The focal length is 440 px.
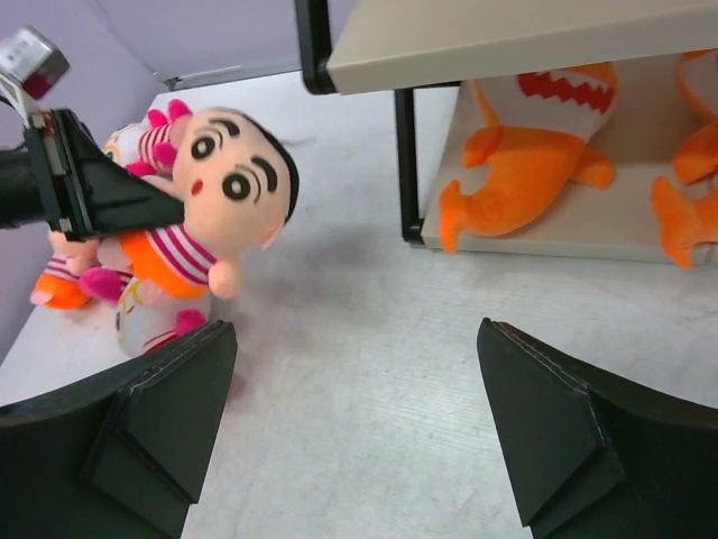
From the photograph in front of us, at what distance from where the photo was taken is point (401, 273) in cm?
45.3

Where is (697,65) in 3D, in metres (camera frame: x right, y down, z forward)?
(0.252, -0.149, 0.323)

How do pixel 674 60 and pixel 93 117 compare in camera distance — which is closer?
pixel 674 60

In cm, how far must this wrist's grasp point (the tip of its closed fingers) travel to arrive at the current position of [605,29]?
17.9

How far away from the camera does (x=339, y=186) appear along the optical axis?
1.793 ft

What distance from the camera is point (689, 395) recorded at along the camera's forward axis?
0.307 m

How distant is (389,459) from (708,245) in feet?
0.973

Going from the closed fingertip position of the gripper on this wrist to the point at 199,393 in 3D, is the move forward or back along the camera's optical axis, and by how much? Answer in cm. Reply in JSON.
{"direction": "back", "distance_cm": 3.4}

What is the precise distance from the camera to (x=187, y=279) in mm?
379

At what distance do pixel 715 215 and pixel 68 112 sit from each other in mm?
474

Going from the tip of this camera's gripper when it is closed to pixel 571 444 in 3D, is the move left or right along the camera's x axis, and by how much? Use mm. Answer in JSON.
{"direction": "right", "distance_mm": 45}

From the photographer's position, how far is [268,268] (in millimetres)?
535

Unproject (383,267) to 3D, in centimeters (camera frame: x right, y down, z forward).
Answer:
(2.8, 0.0, 46.6)

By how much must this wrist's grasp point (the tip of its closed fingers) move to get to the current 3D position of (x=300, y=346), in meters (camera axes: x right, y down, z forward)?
(-0.057, 0.064, 0.316)

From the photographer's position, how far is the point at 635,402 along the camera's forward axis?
3.02 inches

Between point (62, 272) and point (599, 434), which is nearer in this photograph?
point (599, 434)

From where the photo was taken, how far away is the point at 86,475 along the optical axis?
6.8cm

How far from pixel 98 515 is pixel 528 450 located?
0.091 meters

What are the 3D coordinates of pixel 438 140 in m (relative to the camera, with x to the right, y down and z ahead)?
(0.094, -0.147, 0.513)

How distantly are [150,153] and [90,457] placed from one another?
2.228ft

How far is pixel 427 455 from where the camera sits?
1.192ft

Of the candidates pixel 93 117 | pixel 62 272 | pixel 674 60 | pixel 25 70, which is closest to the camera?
pixel 25 70

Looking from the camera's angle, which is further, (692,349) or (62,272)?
(62,272)

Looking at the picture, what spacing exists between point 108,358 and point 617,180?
626mm

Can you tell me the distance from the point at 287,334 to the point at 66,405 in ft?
1.342

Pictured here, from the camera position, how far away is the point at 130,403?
8.1 centimetres

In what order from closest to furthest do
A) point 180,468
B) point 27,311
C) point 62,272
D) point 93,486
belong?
point 93,486, point 180,468, point 62,272, point 27,311
